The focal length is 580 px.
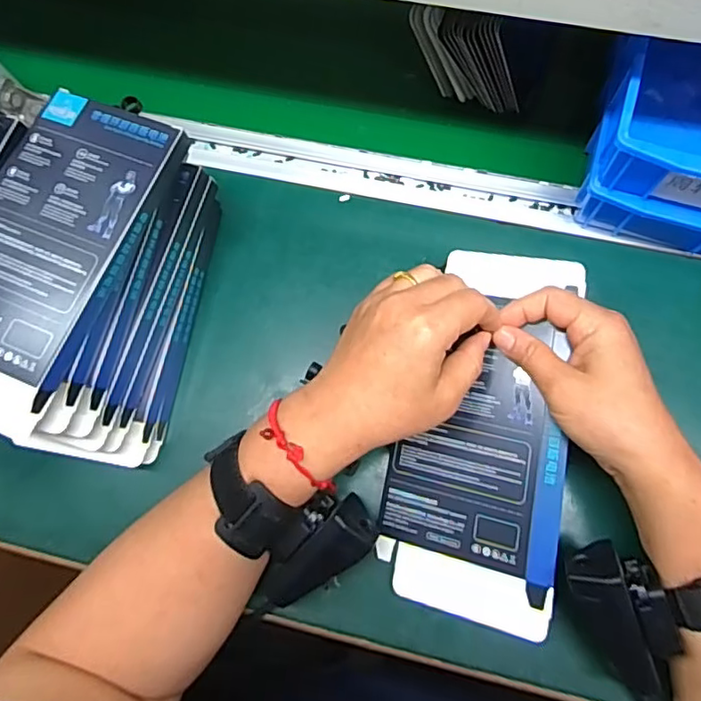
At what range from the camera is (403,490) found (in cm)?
40.6

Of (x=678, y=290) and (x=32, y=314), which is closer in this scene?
(x=32, y=314)

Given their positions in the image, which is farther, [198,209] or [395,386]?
[198,209]

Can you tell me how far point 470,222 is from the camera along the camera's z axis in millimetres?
453

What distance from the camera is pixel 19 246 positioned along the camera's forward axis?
13.36 inches

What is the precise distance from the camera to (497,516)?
0.38 metres

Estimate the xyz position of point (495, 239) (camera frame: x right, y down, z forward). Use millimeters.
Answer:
(116, -92, 448)

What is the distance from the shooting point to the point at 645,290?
0.43 m

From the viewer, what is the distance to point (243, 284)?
1.480 feet

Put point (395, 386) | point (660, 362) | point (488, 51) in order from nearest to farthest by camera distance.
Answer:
point (395, 386)
point (488, 51)
point (660, 362)

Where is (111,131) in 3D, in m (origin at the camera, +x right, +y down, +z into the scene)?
(-0.148, -0.138, 0.344)

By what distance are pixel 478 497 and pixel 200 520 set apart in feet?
0.55

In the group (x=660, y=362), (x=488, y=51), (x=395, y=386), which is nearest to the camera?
(x=395, y=386)

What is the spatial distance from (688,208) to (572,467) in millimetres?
191

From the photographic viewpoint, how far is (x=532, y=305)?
369 mm

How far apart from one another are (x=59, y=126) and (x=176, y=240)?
0.10m

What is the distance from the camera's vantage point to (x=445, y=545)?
39.1 centimetres

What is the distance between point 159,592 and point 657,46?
0.49m

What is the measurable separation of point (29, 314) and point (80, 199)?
0.07 m

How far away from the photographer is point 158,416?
0.42m

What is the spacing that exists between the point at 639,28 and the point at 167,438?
15.78 inches

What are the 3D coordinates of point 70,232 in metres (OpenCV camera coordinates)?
(-0.162, -0.072, 0.336)

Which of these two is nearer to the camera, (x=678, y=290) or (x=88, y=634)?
(x=88, y=634)
